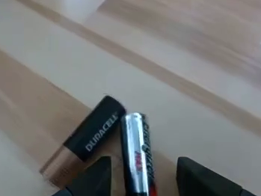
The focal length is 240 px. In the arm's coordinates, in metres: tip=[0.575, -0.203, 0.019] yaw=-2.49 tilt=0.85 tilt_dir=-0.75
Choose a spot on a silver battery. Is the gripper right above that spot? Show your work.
Silver battery: pixel (137, 168)
Where the gripper would land: (144, 165)
Error right in the image ≈ -0.002 m
Error up in the image ≈ -0.004 m
Image right, in the arm's axes = (cos(yaw), sin(yaw)) = (cos(-2.49), sin(-2.49)) = (-0.795, -0.606)
Image up, in the arm's axes = (-sin(yaw), cos(yaw)) = (0.606, -0.795)
Move = error right · image right + error up · image up = -0.002 · (-0.795, -0.606) + (-0.004) · (0.606, -0.795) = (-0.001, 0.004) m
New position = tip + move = (0.575, -0.203) + (-0.001, 0.004) = (0.574, -0.199) m
Length of the move = √((-0.001)² + 0.004²) = 0.004 m
Lined up (within 0.02 m)? 0.004 < 0.02, so yes
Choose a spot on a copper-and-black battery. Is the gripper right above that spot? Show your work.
Copper-and-black battery: pixel (84, 142)
Where the gripper would land: (144, 165)
Error right in the image ≈ -0.025 m
Error up in the image ≈ 0.008 m
Image right, in the arm's axes = (cos(yaw), sin(yaw)) = (cos(-2.49), sin(-2.49)) = (-0.795, -0.606)
Image up, in the arm's axes = (-sin(yaw), cos(yaw)) = (0.606, -0.795)
Move = error right · image right + error up · image up = -0.025 · (-0.795, -0.606) + 0.008 · (0.606, -0.795) = (0.025, 0.009) m
New position = tip + move = (0.575, -0.203) + (0.025, 0.009) = (0.600, -0.194) m
Length of the move = √(0.025² + 0.009²) = 0.027 m
Lined up (within 0.02 m)? 0.027 ≥ 0.02, so no
